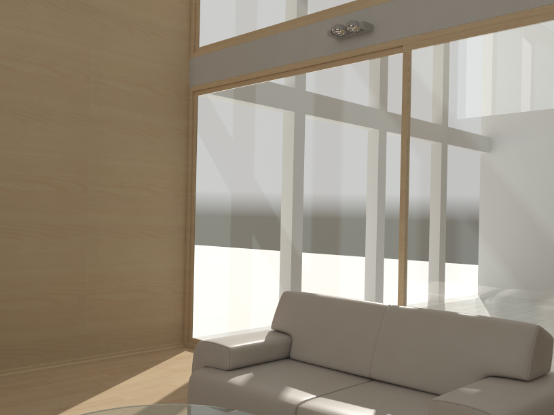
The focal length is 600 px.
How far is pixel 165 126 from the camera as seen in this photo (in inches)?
241

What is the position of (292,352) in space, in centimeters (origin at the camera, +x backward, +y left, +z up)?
(-387, -10, -94)

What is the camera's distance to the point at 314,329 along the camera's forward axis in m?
3.80

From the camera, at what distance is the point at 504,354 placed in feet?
9.62

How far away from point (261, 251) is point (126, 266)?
1.34m

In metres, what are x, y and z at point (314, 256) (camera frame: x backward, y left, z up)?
(-5.04, -0.32, -0.41)

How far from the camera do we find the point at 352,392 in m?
3.18

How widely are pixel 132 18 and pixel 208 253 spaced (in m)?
2.40

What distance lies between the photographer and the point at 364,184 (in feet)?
15.4

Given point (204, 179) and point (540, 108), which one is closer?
point (540, 108)

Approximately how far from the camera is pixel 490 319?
309 cm

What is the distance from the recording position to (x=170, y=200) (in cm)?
615

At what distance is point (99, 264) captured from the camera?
5.60m

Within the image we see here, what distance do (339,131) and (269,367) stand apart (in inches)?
82.1

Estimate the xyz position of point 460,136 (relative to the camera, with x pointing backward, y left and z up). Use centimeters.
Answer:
(-410, -126, 48)

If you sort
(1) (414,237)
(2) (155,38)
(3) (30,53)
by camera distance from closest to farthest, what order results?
(1) (414,237), (3) (30,53), (2) (155,38)

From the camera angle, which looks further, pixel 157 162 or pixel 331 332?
pixel 157 162

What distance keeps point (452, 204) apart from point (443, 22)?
4.22 feet

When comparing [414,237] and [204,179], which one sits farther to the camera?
[204,179]

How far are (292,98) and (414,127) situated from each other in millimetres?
1321

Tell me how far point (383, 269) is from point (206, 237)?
216cm

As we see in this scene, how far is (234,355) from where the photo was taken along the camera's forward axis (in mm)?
3575

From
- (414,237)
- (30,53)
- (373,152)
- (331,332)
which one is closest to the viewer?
(331,332)
